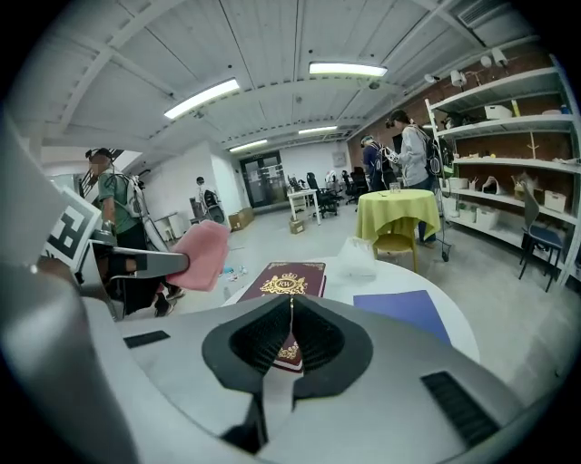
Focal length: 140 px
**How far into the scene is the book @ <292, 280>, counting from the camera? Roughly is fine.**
0.27 m

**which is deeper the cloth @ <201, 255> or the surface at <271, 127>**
the surface at <271, 127>

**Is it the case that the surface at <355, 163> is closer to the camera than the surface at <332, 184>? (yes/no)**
no

